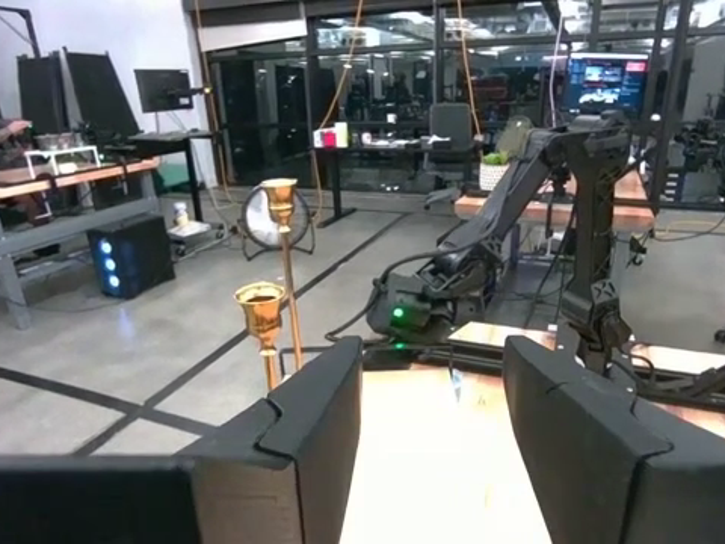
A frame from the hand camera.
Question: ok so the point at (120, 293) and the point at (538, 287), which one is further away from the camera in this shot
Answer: The point at (120, 293).

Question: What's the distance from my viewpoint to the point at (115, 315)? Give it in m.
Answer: Approximately 3.07 metres.

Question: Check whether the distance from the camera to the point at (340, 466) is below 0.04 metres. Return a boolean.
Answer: False

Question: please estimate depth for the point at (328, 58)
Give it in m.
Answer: Approximately 4.59 metres.

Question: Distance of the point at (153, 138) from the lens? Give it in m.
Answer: Approximately 3.61 metres.

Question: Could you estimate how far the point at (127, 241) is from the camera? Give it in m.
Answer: Approximately 3.25 metres.

